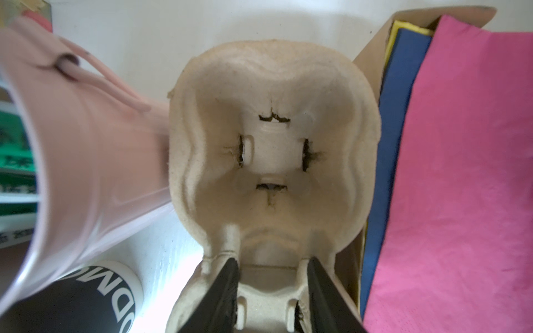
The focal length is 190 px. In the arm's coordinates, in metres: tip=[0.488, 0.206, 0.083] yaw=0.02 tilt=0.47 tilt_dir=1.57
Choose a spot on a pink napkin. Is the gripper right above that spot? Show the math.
Pink napkin: at (454, 278)
Going straight down, the gripper lands at: (268, 226)
Error right in the image: about 0.106 m
Error up in the image: about -0.009 m
Image right, in the arm's axes = (cos(yaw), sin(yaw)) = (cos(0.02), sin(0.02)) = (1.000, 0.020)
Image up, in the arm's axes = (-sin(yaw), cos(yaw)) = (-0.020, 1.000)
Move = error right * image right + error up * image up = 0.106 * (1.000, 0.020) + (-0.009) * (-0.020, 1.000) = (0.106, -0.007) m
Target = tip + move = (0.488, 0.206) + (0.106, -0.007) = (0.594, 0.199) m
Length of the move = sqrt(0.106^2 + (-0.007)^2) = 0.106 m
Lined up (within 0.02 m)? 0.106 >= 0.02, so no
